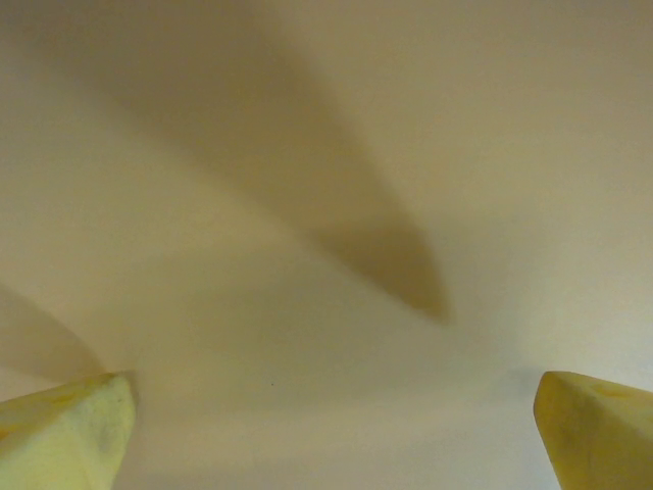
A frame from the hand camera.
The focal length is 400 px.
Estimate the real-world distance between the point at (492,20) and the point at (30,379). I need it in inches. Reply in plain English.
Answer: Somewhere around 5.2 inches.
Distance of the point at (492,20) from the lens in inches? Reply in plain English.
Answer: 3.0 inches or so.
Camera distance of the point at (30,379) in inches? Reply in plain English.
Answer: About 3.8 inches.
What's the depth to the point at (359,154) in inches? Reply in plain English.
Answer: The point at (359,154) sits about 3.3 inches away.
